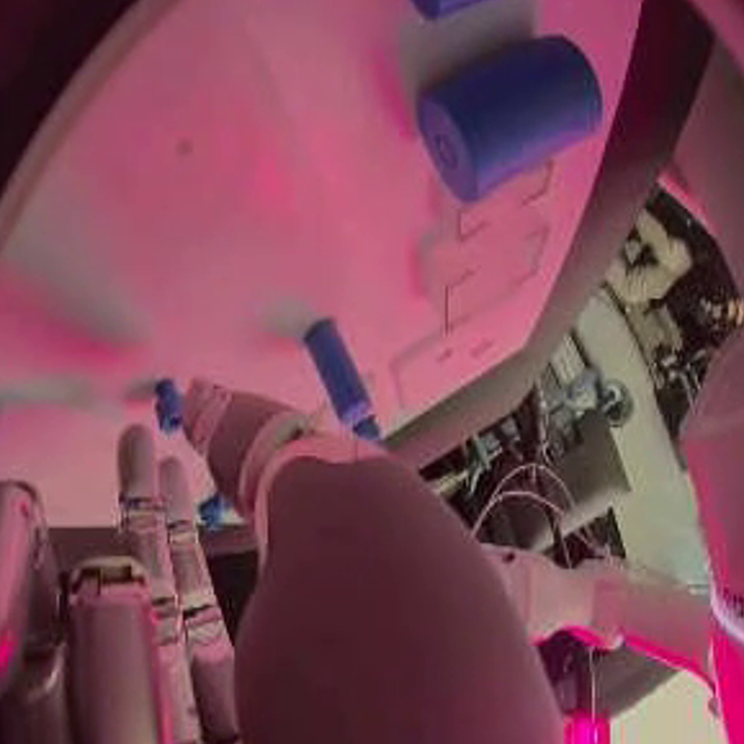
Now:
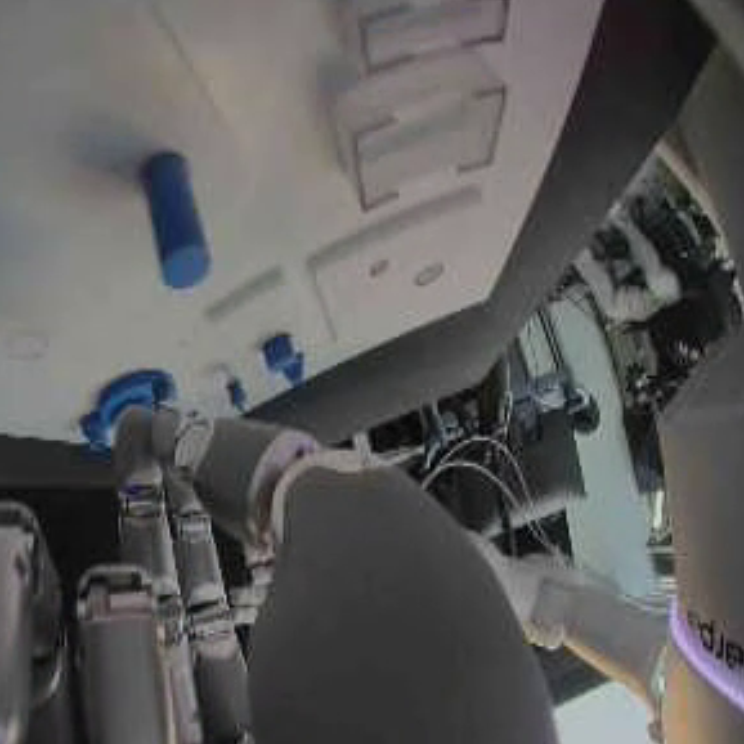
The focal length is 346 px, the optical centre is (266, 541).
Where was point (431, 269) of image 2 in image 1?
[483, 343]
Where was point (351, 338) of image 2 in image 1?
[416, 406]
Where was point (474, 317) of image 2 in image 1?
[515, 362]
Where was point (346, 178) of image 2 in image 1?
[427, 302]
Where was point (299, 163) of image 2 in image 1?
[398, 300]
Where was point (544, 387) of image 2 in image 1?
[576, 390]
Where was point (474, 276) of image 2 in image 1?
[515, 335]
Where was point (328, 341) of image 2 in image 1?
[399, 413]
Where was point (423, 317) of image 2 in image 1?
[473, 376]
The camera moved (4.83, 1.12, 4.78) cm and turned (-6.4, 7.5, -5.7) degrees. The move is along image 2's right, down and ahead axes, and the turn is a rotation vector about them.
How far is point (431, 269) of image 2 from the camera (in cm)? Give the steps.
Match in image 1: (483, 343)
Lens distortion: too large to triangulate
Depth by eye ≈ 20.4 cm
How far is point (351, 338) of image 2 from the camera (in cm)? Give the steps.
Match in image 1: (416, 406)
Lens distortion: too large to triangulate
Depth by eye ≈ 28.7 cm
